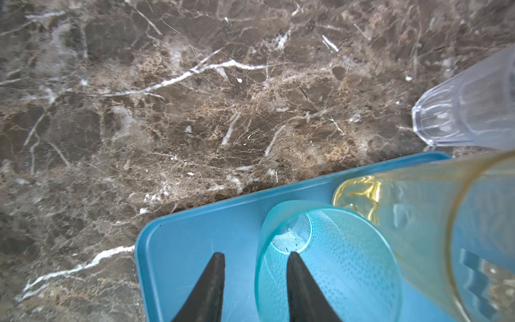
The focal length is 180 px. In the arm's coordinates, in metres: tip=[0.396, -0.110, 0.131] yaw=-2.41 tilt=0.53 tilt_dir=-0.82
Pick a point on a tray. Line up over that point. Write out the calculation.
Tray: at (179, 239)
Going straight down, the gripper lands at: (254, 215)
Offset right in the image ≈ -0.087 m
Offset up in the image ≈ -0.027 m
Image right, in the arm's axes = (cos(yaw), sin(yaw)) = (cos(-2.41), sin(-2.41)) = (-0.744, -0.668)
Image up, in the arm's axes = (-sin(yaw), cos(yaw)) = (0.668, -0.744)
Move = offset right × image right + offset up × image up = -0.087 × (-0.744, -0.668) + (-0.027) × (0.668, -0.744) = (0.047, 0.078) m
Goal = tip + move = (0.396, -0.110) + (0.047, 0.078) = (0.443, -0.032) m
Distance to move = √(0.047² + 0.078²) = 0.091 m
Lined up to begin with (within 0.02 m)? 0.091 ≥ 0.02, so no
